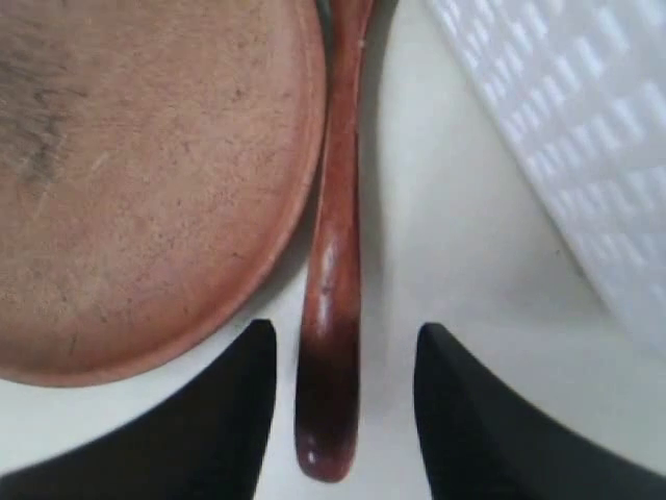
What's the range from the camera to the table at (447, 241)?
Its depth is about 13.9 centimeters.

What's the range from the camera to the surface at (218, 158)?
Its depth is about 13.5 centimeters.

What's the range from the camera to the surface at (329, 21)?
Its depth is about 13.1 centimeters.

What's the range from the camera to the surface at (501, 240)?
Its depth is about 13.6 centimeters.

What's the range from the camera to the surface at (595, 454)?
Its depth is about 6.7 centimeters.

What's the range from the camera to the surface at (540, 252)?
Its depth is about 13.5 centimeters.

